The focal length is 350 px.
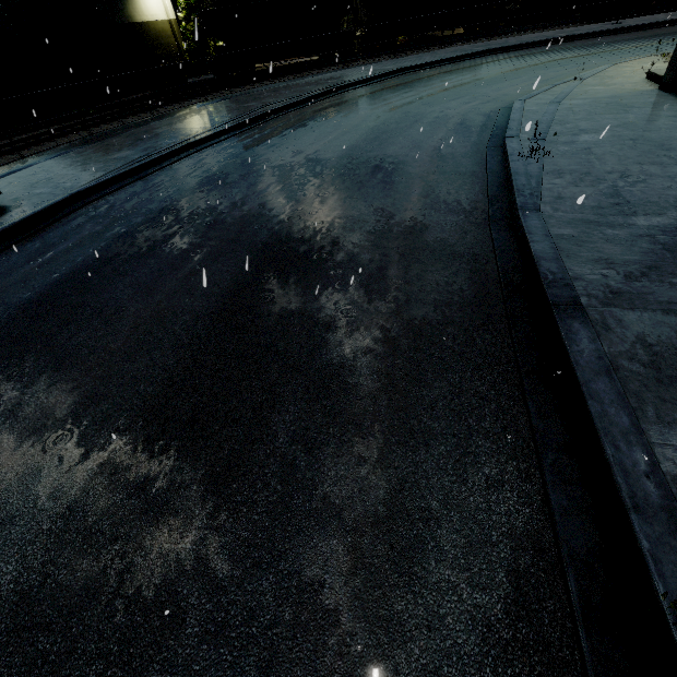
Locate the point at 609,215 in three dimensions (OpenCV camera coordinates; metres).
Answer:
(4.14, -1.87, 5.39)

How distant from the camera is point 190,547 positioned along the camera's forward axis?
2806 millimetres

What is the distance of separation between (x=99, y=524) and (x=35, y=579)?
52 cm

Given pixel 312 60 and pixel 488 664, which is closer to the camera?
pixel 488 664

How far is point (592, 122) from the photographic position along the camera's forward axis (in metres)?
8.83

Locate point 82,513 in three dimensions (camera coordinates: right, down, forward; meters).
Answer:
(-2.31, 1.58, 3.12)

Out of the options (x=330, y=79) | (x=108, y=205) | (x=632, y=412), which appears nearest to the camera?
(x=632, y=412)

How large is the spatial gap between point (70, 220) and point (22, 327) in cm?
496

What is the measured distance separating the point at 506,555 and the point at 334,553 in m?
1.25

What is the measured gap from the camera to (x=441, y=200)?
7169 millimetres

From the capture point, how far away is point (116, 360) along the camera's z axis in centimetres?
464

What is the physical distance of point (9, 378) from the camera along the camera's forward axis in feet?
15.2

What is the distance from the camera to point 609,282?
13.9 ft

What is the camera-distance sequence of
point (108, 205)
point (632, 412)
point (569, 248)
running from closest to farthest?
point (632, 412) → point (569, 248) → point (108, 205)

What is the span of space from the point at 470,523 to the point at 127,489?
304cm

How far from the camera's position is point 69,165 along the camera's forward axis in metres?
12.6

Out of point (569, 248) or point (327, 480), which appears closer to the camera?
point (327, 480)

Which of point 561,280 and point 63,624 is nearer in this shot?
point 63,624

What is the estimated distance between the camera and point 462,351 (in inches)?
159

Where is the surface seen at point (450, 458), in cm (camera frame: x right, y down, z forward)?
(99, 106, 312)

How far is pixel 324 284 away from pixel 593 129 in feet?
26.7

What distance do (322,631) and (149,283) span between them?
5739mm

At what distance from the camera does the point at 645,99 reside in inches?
383
